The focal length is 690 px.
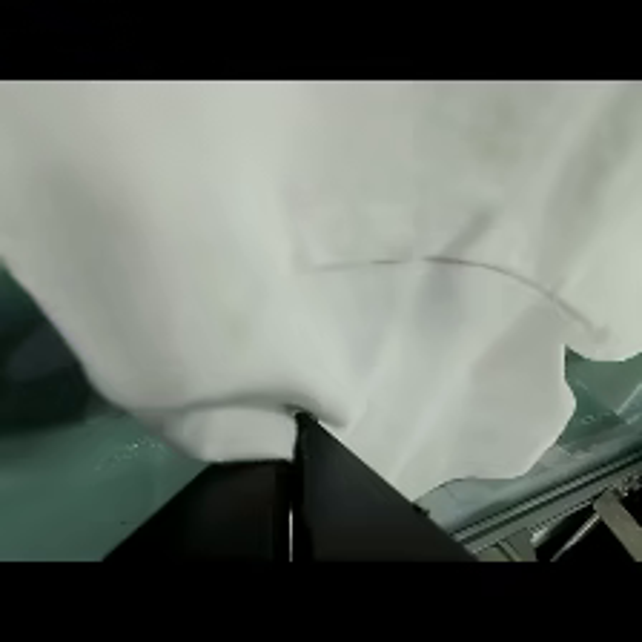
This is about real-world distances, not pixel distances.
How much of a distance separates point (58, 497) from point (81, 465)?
10 millimetres

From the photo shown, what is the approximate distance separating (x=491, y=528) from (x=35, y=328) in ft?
1.177

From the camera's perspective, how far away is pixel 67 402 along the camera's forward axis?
0.135 metres

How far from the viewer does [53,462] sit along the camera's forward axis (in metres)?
0.145

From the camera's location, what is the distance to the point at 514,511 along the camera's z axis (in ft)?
1.381

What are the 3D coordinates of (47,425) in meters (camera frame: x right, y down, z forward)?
(-0.050, 0.019, 0.136)

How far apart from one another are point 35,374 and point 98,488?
0.046m

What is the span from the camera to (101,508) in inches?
6.56

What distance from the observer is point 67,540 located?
167mm

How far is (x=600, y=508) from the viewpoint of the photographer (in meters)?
0.530

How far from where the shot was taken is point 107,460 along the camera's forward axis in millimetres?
155

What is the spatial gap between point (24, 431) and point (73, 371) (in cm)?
1.6

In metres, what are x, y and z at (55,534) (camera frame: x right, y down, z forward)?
(-0.058, 0.048, 0.163)

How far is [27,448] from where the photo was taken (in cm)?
13.8

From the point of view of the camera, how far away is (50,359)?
125 mm

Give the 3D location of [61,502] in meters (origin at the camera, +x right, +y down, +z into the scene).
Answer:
(-0.054, 0.039, 0.156)
